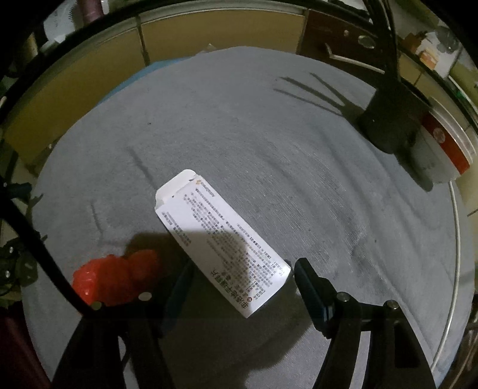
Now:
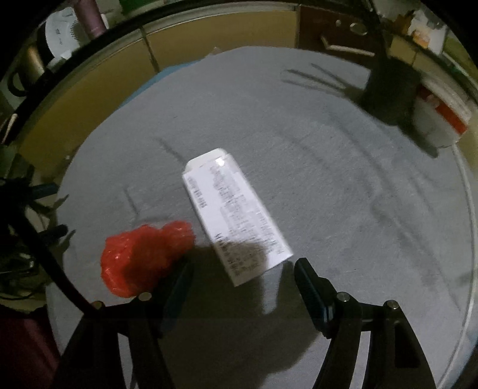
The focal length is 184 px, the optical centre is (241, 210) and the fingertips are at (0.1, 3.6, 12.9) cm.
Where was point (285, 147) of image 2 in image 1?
[265, 172]
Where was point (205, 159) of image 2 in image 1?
[174, 181]
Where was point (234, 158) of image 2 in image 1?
[206, 180]
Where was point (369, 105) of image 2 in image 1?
[366, 128]
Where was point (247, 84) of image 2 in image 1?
[235, 89]
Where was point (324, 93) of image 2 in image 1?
[319, 109]
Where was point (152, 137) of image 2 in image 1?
[123, 146]
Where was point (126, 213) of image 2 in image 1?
[92, 230]
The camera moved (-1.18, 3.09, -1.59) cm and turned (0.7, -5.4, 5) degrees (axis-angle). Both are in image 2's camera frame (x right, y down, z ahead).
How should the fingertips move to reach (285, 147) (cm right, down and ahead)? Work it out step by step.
In image 1: (265, 172)
Lens distortion: too large to triangulate
Depth ≈ 17.8 cm
Right of the camera ≈ 4.5 cm
Down from the camera ≈ -6.5 cm
Offset = (right, down, depth) − fingertips = (4.5, -6.5, 17.8) − (0.1, 3.6, 12.9) = (4.4, -10.1, 4.9) cm
Would the fingertips close on that exact spot? no
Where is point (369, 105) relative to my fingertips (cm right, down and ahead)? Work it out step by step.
In image 1: (366, 128)
Lens distortion: too large to triangulate
Depth ≈ 18.5 cm
Right of the camera ≈ 18.4 cm
Down from the camera ≈ -15.2 cm
Offset = (right, down, depth) − fingertips = (18.4, -15.2, 18.5) − (0.1, 3.6, 12.9) = (18.3, -18.8, 5.6) cm
Would the fingertips close on that exact spot? no
